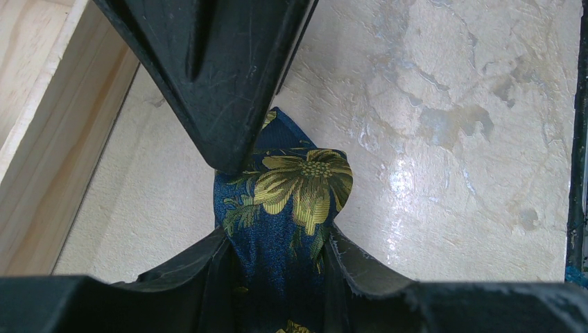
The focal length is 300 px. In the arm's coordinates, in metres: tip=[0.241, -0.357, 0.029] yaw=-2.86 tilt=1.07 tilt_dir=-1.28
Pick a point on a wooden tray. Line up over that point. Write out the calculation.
Wooden tray: at (68, 60)
Going straight down, the gripper lands at: (283, 217)
Offset right in the image ≈ -0.099 m
Offset up in the image ≈ 0.068 m
Image right, in the arm's axes = (cos(yaw), sin(yaw)) = (cos(-2.86), sin(-2.86)) = (-0.961, -0.278)
Image up, in the arm's axes = (-sin(yaw), cos(yaw)) = (0.278, -0.961)
Move = offset right × image right + offset up × image up = -0.099 × (-0.961, -0.278) + 0.068 × (0.278, -0.961) = (0.114, -0.038) m
Goal = tip + move = (0.241, -0.357) + (0.114, -0.038) = (0.355, -0.395) m
Distance to move = √(0.114² + (-0.038)²) = 0.120 m
Lined up already (within 0.02 m)? 0.120 ≥ 0.02, so no
